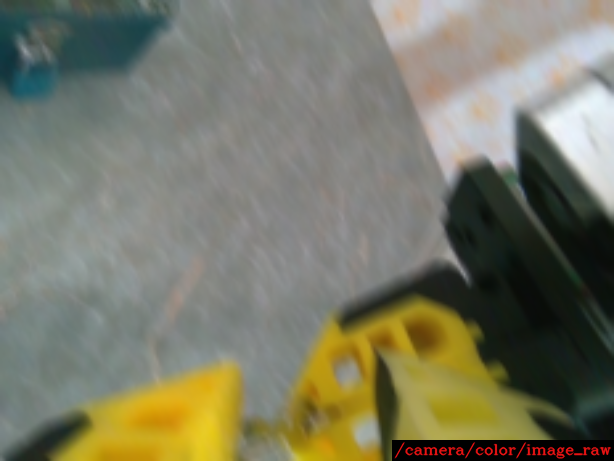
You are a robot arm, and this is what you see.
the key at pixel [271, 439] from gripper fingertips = 4.1 cm.
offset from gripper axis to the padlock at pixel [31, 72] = Left: 16.9 cm / up: 6.0 cm.
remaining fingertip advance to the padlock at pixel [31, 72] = 17.5 cm.
